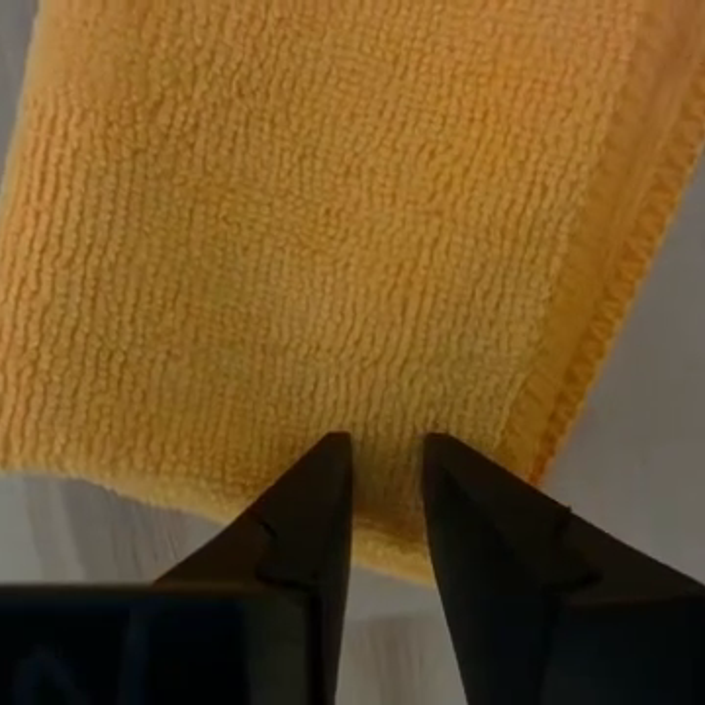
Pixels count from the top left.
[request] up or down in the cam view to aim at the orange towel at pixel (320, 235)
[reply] That's a move up.
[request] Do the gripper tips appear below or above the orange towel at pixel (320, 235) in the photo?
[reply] The gripper tips appear below the orange towel at pixel (320, 235) in the photo.
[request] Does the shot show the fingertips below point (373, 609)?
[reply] No.
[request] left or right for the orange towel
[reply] From what I can see, left.
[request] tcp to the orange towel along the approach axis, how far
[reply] 9 mm ahead.
